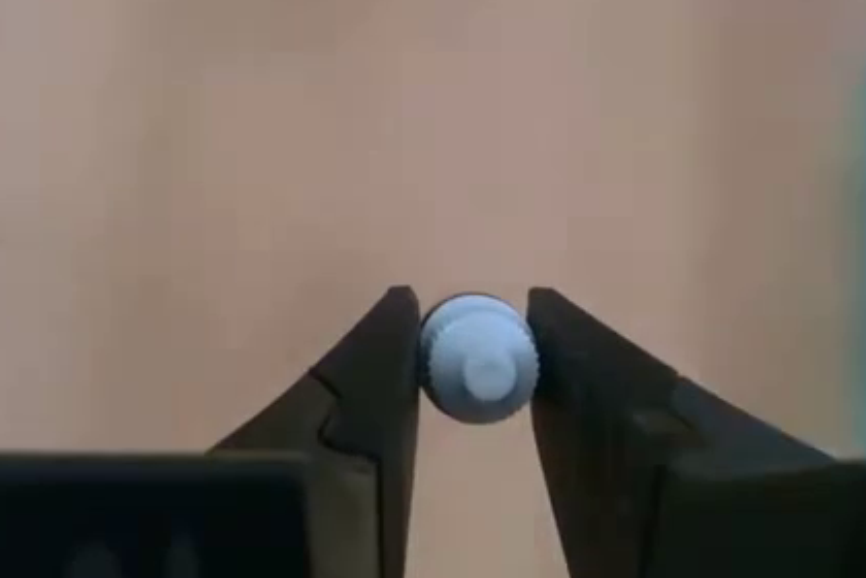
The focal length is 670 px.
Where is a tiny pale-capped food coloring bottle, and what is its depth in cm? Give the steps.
Location: (473, 356)
Edges: (479, 296), (479, 424)
Span in pixels = 424 - 296 = 128 px
Real span: about 1.8 cm
Distance = focal length * real span / span in pixels = 670 * 1.8 / 128 = 9.4 cm
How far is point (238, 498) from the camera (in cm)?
3.4
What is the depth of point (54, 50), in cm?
20.4
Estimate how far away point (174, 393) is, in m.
0.197
